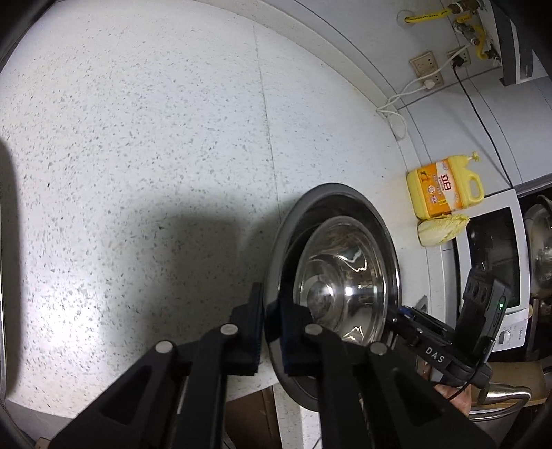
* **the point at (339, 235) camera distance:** 16 centimetres
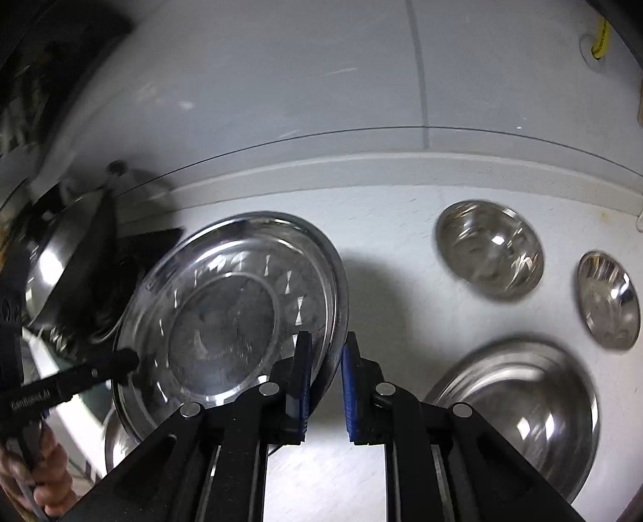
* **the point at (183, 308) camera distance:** 18 centimetres
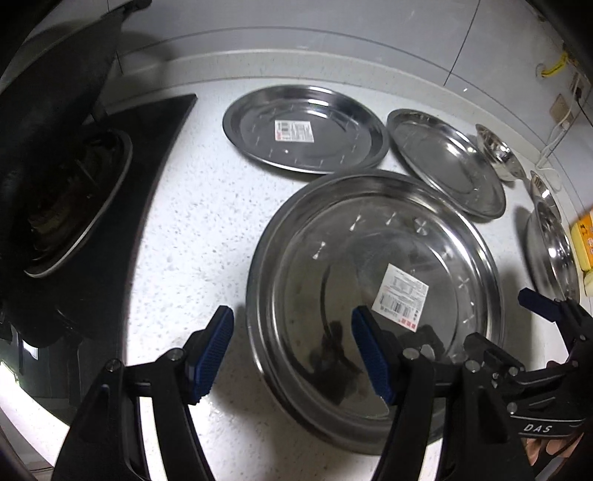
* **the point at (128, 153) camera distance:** 17 centimetres
